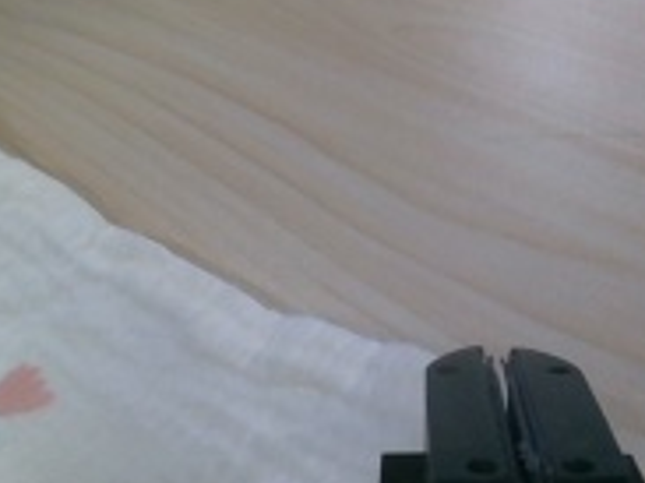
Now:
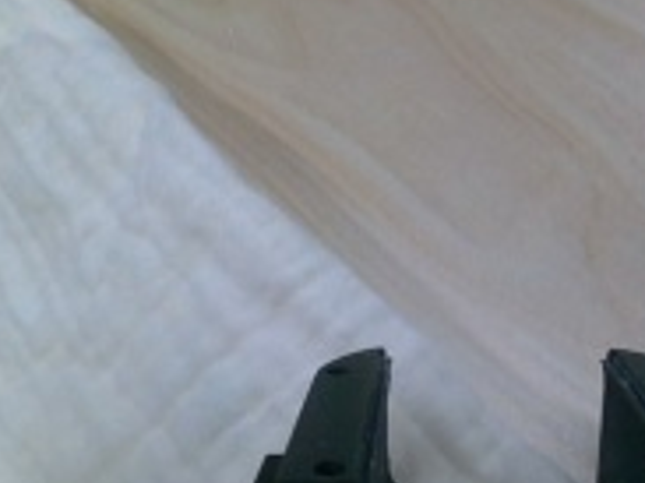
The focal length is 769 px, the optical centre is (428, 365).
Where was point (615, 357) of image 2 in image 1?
on the gripper
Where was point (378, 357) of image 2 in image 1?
on the gripper
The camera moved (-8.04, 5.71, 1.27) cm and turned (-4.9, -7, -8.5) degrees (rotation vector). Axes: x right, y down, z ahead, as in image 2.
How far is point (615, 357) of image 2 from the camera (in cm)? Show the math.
Match in image 1: it moves with the camera, so can't triangulate
Estimated depth: about 9.3 cm
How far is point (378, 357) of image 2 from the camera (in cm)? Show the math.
Match in image 1: it moves with the camera, so can't triangulate
Estimated depth: about 9.6 cm
